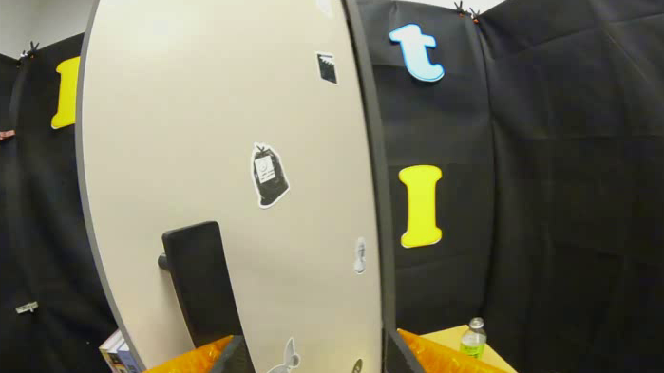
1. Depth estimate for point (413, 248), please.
From the look of it, point (413, 248) is 95.9 cm from the camera.
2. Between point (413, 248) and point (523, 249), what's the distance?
The direct distance between point (413, 248) and point (523, 249) works out to 38.9 cm.
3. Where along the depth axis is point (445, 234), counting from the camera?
In this image, the depth of point (445, 234) is roughly 97.7 cm.
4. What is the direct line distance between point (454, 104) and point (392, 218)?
Measured point to point, point (454, 104) and point (392, 218) are 47.8 cm apart.
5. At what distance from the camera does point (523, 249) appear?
The distance between the lens and point (523, 249) is 88.1 cm.
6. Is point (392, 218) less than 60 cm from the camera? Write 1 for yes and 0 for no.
0
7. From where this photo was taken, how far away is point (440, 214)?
Point (440, 214) lies at roughly 96.7 cm from the camera.
